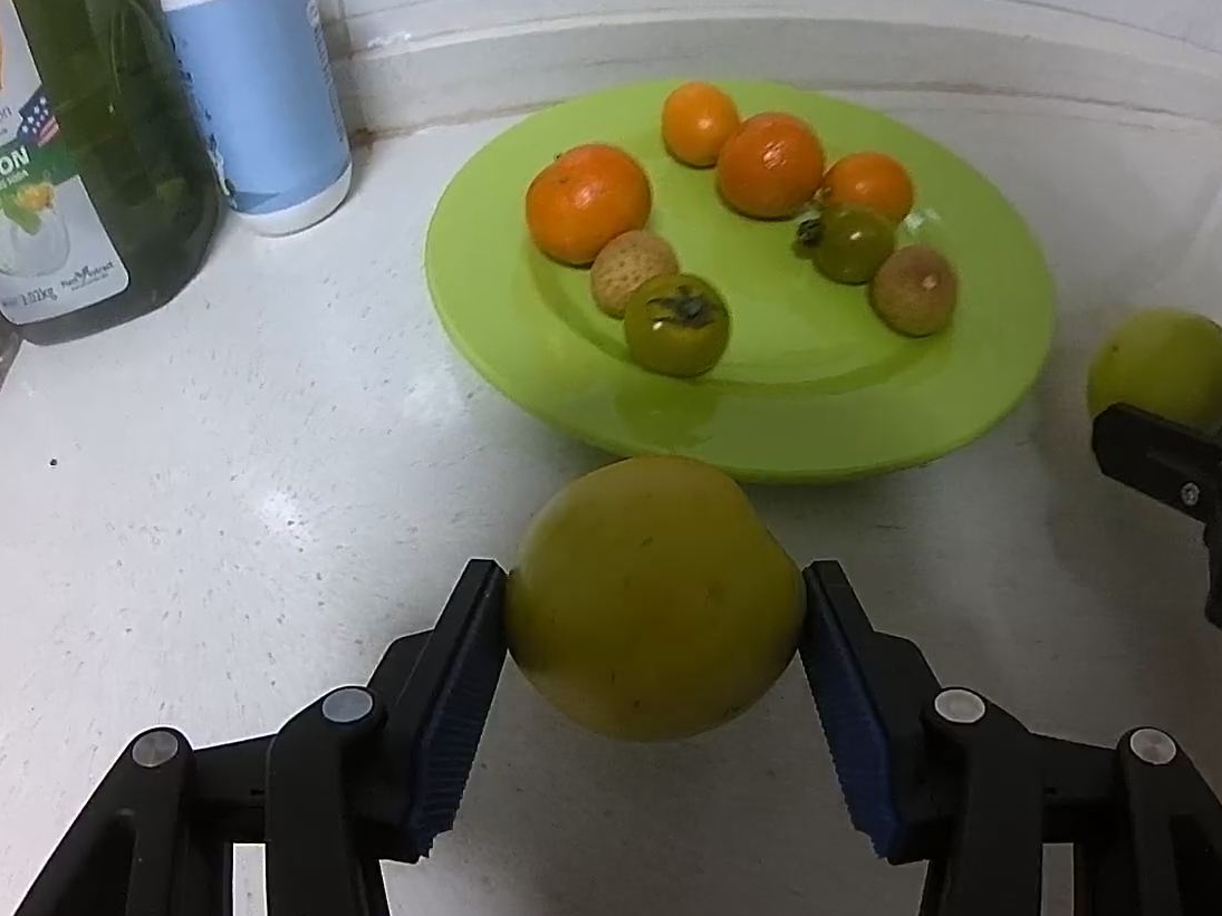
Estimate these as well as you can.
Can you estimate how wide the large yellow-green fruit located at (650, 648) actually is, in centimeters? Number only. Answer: 4.4
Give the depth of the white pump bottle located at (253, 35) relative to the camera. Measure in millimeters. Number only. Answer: 187
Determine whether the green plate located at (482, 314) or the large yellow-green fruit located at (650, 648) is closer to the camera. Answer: large yellow-green fruit
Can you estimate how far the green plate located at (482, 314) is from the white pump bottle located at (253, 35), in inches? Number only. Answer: 5.4
